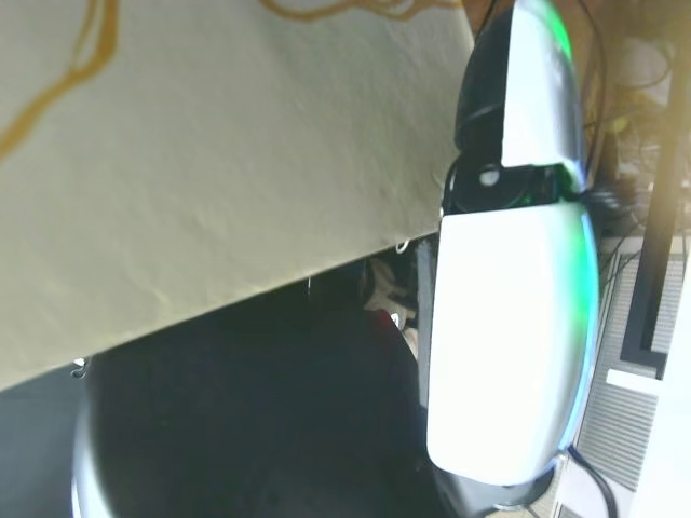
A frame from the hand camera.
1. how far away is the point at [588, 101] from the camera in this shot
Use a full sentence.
Seen from the camera, the point at [588, 101] lies at a depth of 523mm.
